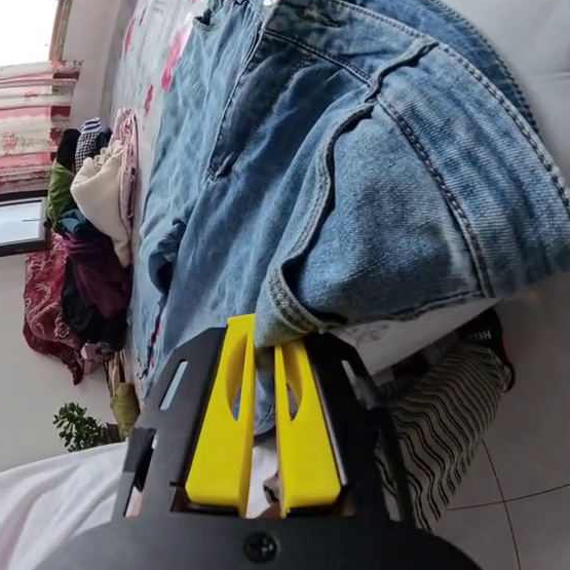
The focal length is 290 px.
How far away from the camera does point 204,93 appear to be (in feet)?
1.279

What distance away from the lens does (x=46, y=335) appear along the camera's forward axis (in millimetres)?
1773

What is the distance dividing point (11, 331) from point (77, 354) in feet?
2.352

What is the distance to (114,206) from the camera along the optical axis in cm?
88.4

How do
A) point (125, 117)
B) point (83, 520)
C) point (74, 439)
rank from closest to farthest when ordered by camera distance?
point (83, 520), point (125, 117), point (74, 439)

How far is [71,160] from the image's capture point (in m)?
1.000

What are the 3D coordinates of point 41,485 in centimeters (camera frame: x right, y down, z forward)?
(-32.3, 25.9, 23.3)

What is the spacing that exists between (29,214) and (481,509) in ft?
12.667

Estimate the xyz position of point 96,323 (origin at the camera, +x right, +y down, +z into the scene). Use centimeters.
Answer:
(-90.2, 16.0, 118.6)

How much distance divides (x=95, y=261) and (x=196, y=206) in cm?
88.1

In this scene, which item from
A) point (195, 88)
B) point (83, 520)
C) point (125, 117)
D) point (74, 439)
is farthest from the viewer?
point (74, 439)

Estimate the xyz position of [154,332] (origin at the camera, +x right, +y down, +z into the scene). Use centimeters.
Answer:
(-36.6, 12.7, 74.9)

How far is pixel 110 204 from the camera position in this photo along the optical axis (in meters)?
0.872

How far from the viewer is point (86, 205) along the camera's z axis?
830 millimetres

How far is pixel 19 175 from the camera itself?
1.686 meters

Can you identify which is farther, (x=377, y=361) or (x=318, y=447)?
(x=377, y=361)

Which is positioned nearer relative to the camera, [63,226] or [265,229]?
[265,229]

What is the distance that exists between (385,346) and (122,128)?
44.30 inches

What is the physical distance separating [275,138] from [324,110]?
52 mm

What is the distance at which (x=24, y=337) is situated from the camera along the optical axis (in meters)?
1.845

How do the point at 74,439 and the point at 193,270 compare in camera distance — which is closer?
the point at 193,270

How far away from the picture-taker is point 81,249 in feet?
3.060

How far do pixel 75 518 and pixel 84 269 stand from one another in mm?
1056
